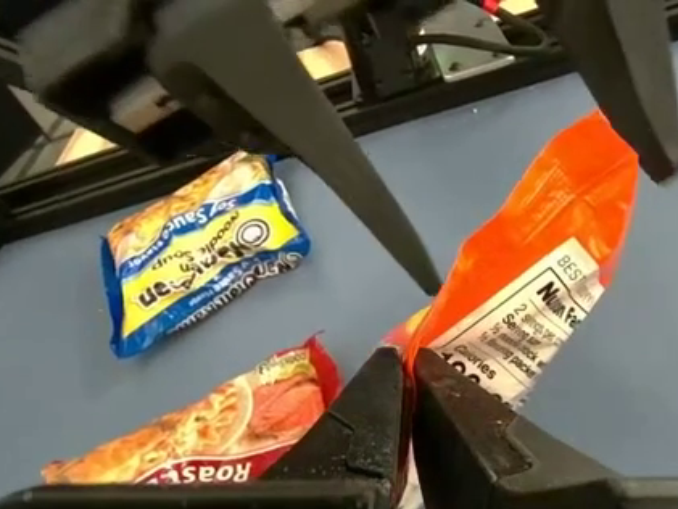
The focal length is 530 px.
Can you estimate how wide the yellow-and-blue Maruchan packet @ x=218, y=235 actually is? 0.124 m
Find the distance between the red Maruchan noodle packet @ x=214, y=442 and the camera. 0.212 m
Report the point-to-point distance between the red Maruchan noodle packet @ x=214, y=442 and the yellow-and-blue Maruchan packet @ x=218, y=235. 0.149 m
